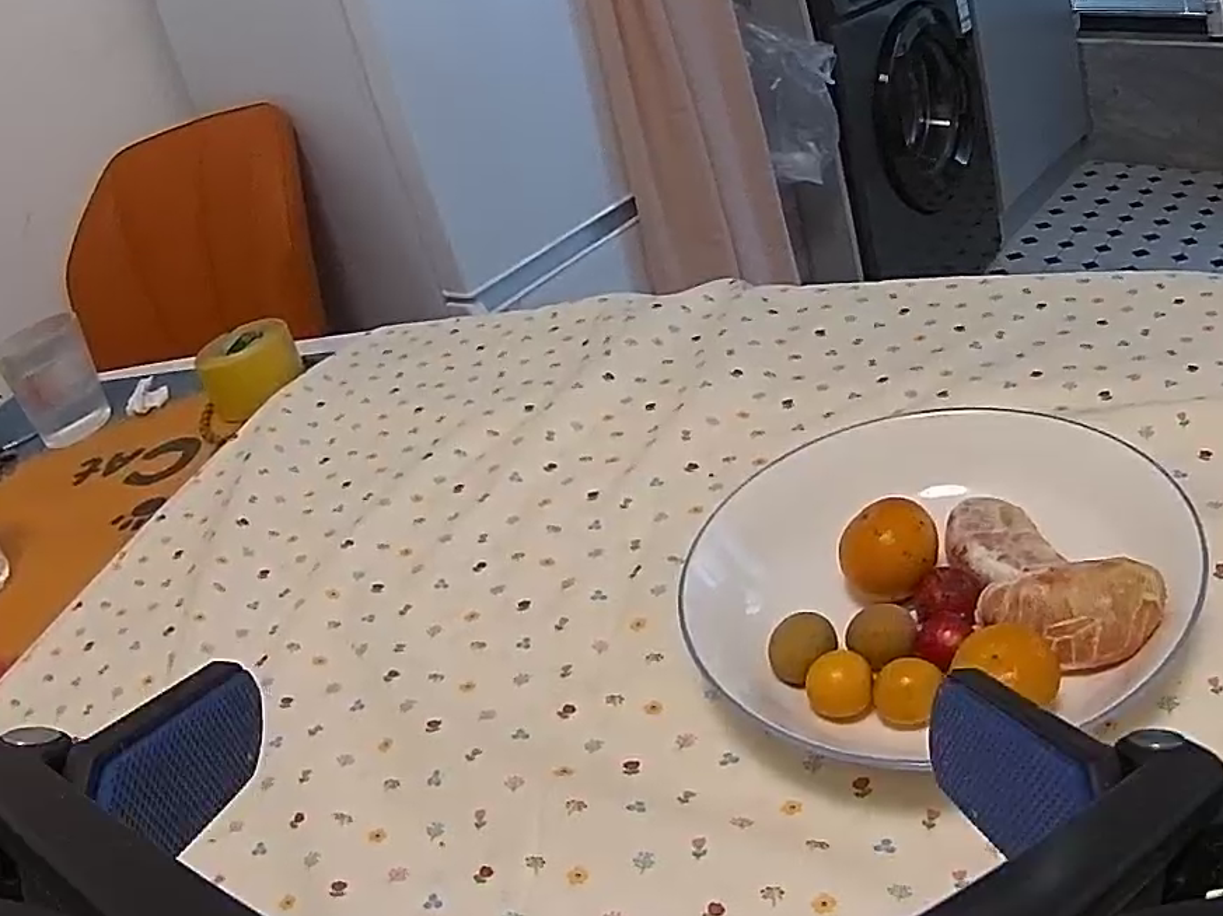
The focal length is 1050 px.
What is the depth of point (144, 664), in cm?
51.6
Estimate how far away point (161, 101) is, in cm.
146.6
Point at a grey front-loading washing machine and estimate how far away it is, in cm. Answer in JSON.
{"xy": [891, 0], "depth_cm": 181.5}
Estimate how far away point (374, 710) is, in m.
0.444
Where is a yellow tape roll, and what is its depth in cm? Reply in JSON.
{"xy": [245, 362], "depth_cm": 75.7}
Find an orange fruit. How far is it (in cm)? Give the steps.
Pixel: (891, 545)
Opposite edges: (851, 585), (927, 510)
Span in the image = √((927 − 851)² + (585 − 510)²) = 107 px
Physical span ≈ 4.2 cm
Depth = focal length × physical span / span in the image = 1050 × 4.2 / 107 = 41.2 cm
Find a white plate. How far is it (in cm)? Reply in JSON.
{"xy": [767, 558], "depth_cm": 43.4}
